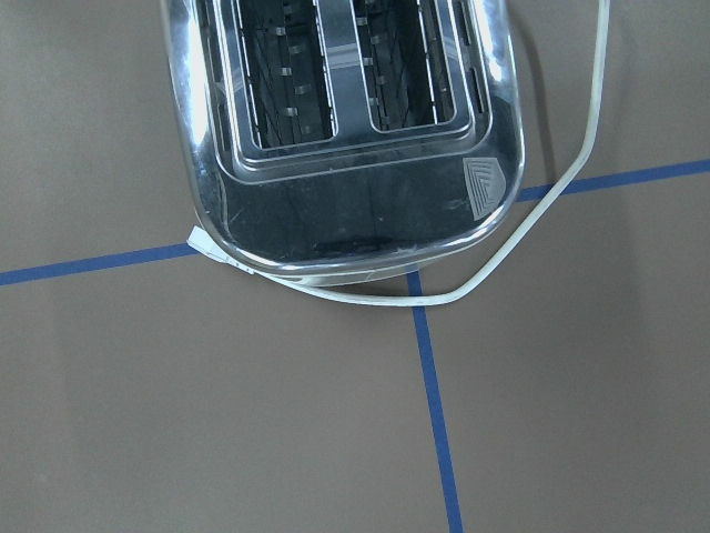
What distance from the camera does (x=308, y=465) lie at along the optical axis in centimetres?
39.3

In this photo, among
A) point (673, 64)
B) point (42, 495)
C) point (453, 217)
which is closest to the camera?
point (453, 217)

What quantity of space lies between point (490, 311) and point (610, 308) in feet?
0.308

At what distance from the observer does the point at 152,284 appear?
1.318 ft

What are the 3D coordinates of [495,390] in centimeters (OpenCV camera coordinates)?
(10.8, 9.4, 39.8)

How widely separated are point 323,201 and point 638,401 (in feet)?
1.052

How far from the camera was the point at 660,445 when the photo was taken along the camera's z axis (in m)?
0.396

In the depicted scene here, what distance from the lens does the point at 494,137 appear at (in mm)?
226

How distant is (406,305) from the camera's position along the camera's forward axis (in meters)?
0.397

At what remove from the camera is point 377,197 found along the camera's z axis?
0.222 m

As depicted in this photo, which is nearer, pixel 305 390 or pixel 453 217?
pixel 453 217

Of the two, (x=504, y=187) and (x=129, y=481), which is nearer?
(x=504, y=187)

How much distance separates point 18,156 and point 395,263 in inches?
13.73

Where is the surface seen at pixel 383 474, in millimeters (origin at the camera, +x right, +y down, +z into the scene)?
(22, 157, 393)

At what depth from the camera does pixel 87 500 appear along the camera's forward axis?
0.390m

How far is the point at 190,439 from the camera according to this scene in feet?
1.292

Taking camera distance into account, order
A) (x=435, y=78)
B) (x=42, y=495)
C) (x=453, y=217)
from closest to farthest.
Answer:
(x=453, y=217)
(x=435, y=78)
(x=42, y=495)

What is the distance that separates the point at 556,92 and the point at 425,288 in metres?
0.190

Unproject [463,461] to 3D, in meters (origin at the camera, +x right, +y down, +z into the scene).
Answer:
(0.083, 0.147, 0.394)

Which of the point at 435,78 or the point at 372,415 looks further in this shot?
the point at 372,415

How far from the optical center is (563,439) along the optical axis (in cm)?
39.6

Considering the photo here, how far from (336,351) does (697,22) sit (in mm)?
398

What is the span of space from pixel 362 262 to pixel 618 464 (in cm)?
30.4
